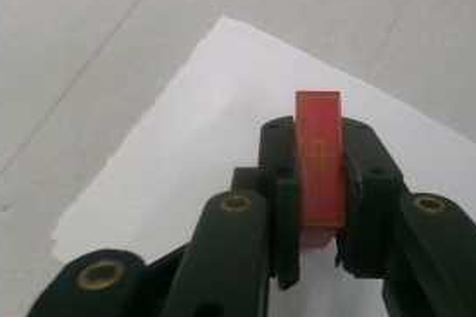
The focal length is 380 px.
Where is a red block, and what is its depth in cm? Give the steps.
Pixel: (318, 102)
Edges: (318, 91), (323, 246)
Apparent size = √((323 - 318)² + (246 - 91)²) = 155 px
Actual size ≈ 4.4 cm
Depth = focal length × actual size / apparent size = 380 × 4.4 / 155 = 10.8 cm
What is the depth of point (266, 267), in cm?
7.0
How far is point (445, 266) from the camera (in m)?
0.06
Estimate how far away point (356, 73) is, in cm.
14.4
